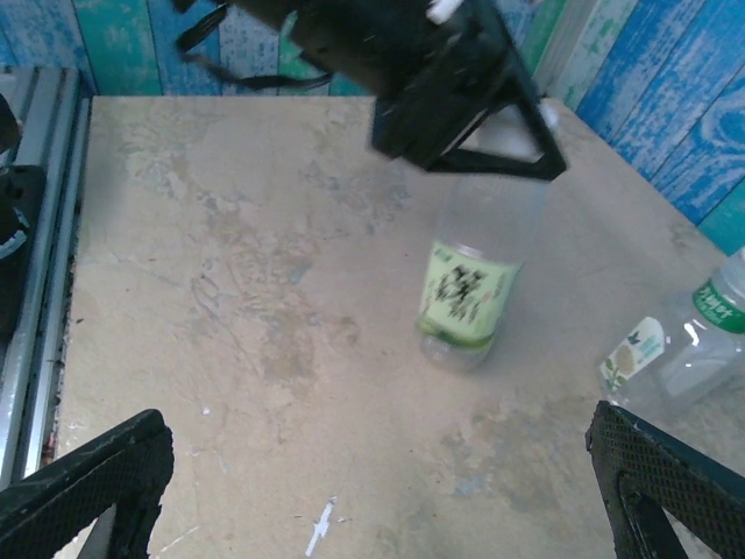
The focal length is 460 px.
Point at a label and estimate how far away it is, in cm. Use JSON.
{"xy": [467, 288], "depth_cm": 29.3}
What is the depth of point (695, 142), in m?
0.60
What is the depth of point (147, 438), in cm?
8.7
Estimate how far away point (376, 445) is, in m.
0.33
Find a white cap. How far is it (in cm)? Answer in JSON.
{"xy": [505, 134], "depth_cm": 22.4}
